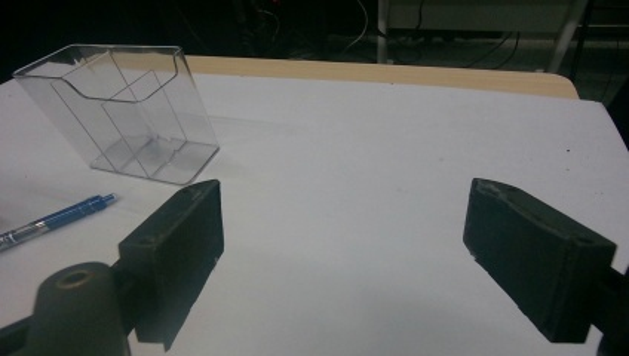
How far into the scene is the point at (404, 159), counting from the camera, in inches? 11.0 in
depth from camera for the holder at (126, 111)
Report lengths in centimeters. 23.4 cm
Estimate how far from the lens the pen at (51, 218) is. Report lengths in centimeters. 26.1 cm
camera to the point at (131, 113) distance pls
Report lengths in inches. 9.2 in
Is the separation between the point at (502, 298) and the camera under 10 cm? nope
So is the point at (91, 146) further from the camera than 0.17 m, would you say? yep
